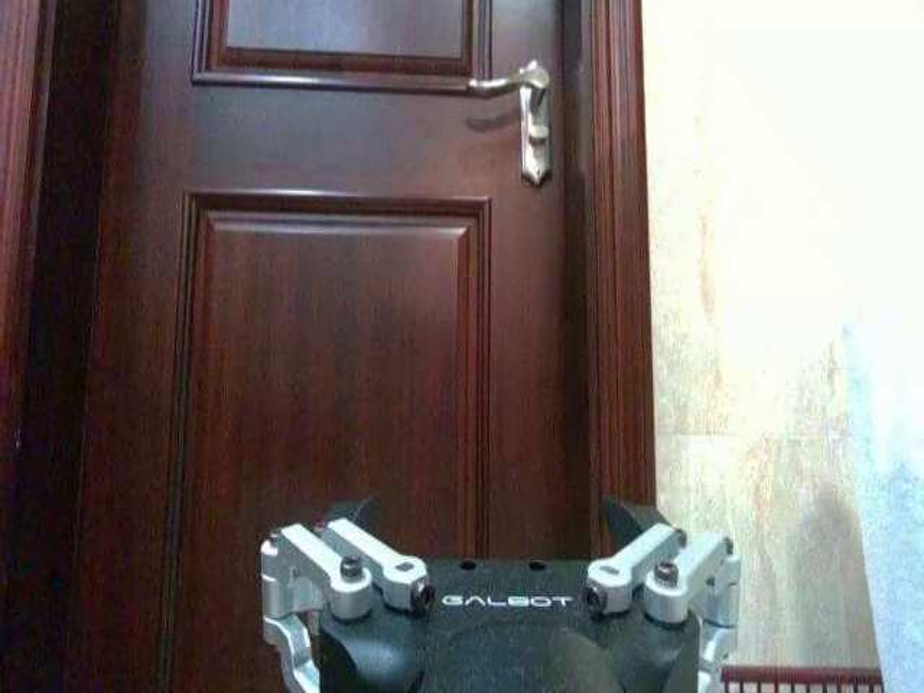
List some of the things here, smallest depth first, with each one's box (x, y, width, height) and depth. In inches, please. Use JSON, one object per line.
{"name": "brown wooden door", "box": [68, 0, 522, 692], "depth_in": 26.8}
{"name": "silver door handle", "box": [468, 61, 84, 125], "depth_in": 27.4}

